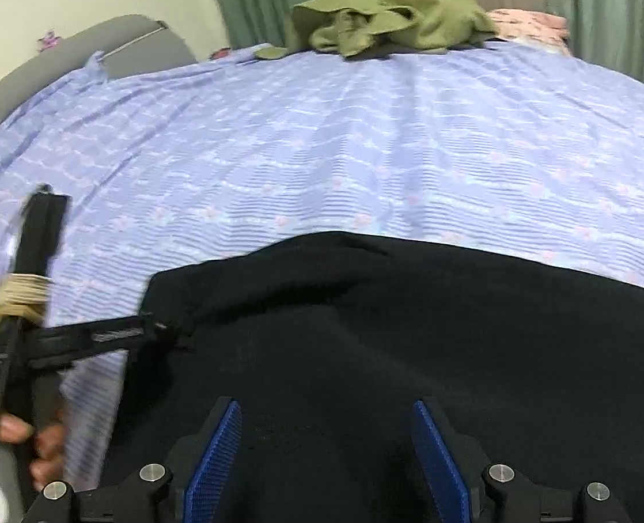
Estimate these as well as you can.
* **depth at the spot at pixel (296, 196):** 14.7 inches
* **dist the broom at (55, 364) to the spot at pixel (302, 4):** broom not visible
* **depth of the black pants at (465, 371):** 7.3 inches
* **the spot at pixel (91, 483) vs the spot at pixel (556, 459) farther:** the spot at pixel (91, 483)
